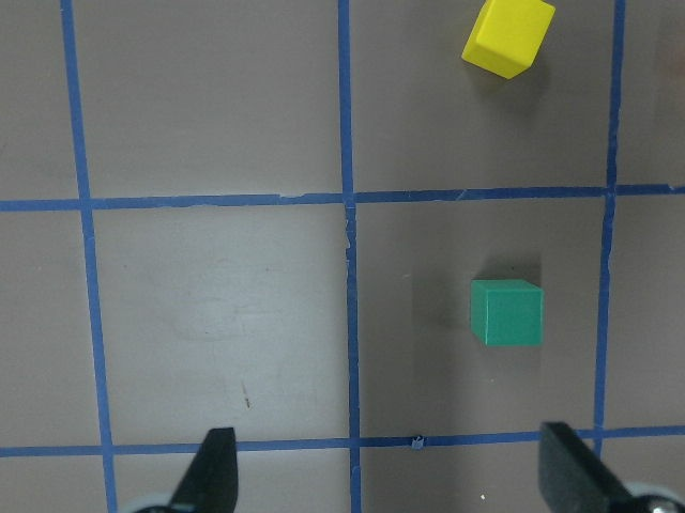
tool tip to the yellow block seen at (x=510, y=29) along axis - 25 cm
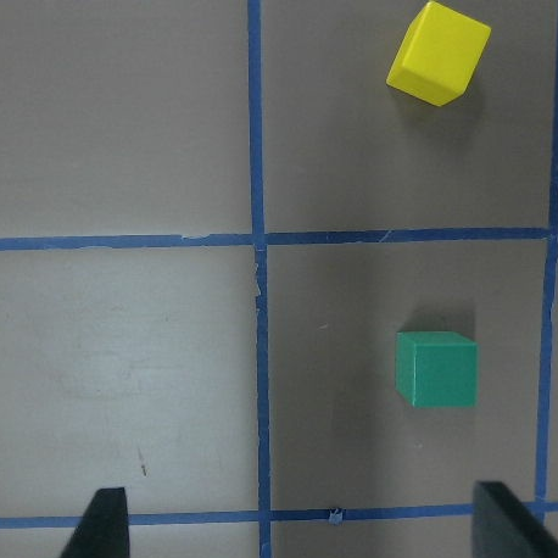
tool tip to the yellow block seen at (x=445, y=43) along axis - 25 cm
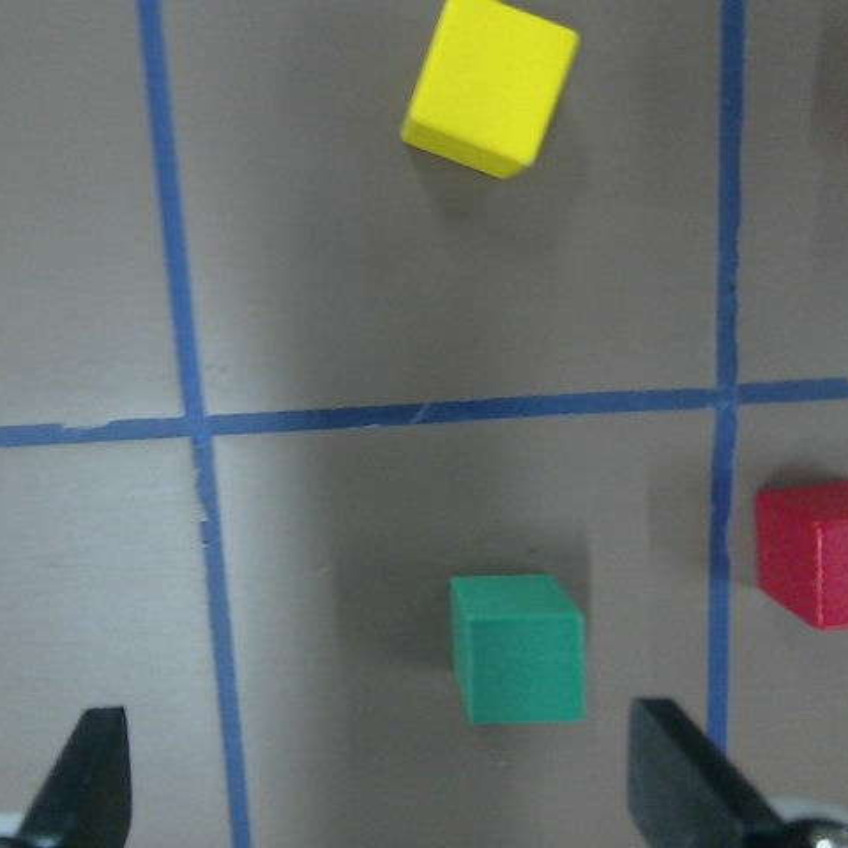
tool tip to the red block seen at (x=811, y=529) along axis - 18 cm
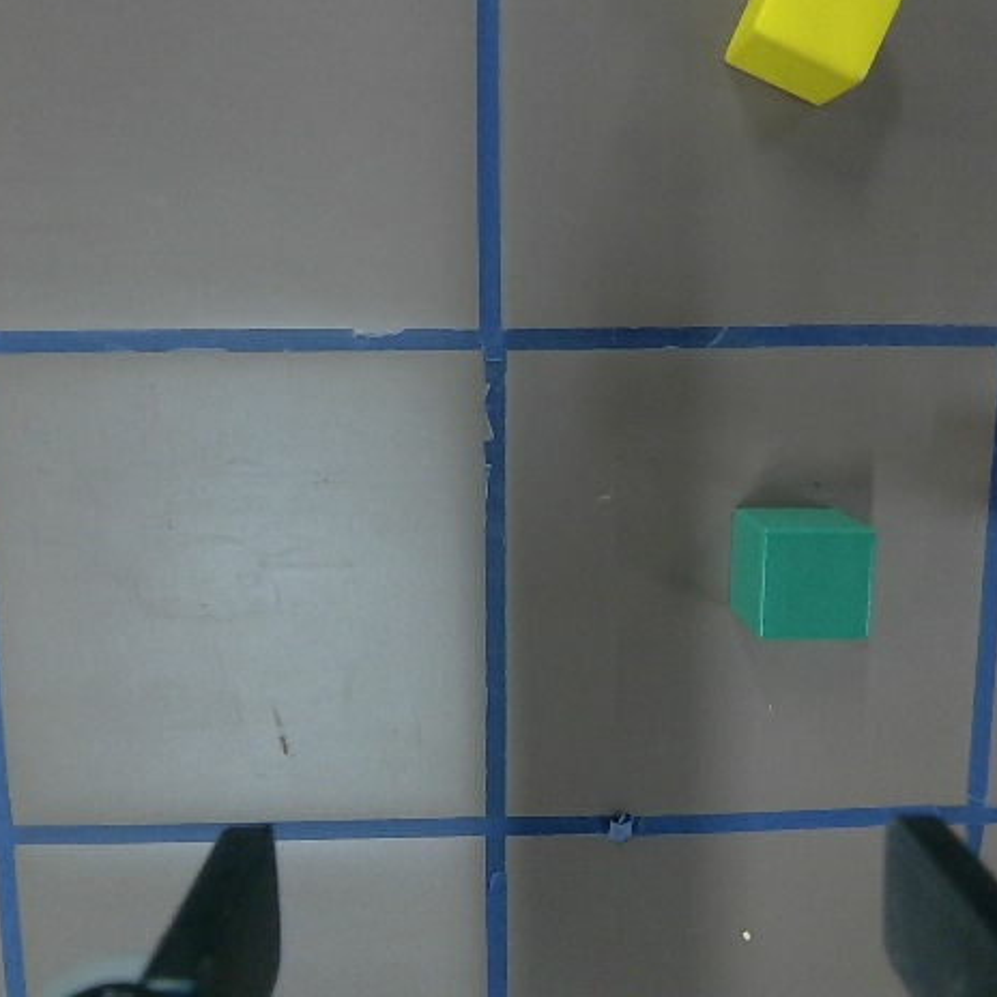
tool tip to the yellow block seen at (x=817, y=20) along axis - 25 cm
